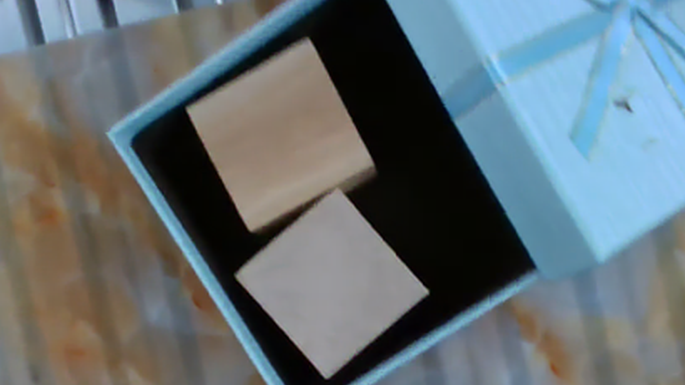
The estimated width of the block @ [329, 282] is 5.5cm.
